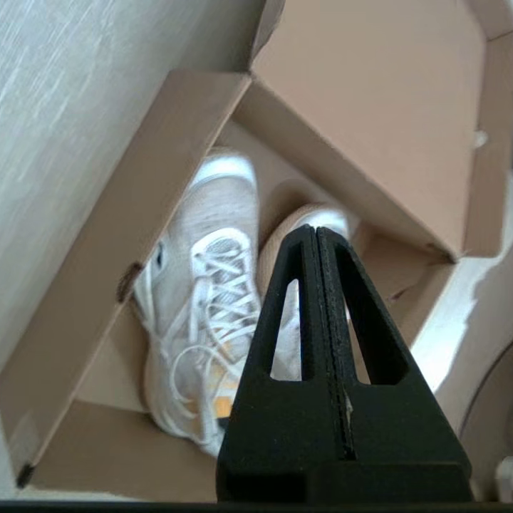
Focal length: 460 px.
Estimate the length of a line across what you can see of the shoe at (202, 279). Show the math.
Actual span: about 25.2 cm
Endpoints: (159, 426), (240, 154)
Apparent span = sqrt((240 - 159)^2 + (426 - 154)^2) = 284 px
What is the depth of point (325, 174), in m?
0.42
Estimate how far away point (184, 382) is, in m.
0.38
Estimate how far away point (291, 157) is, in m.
0.42
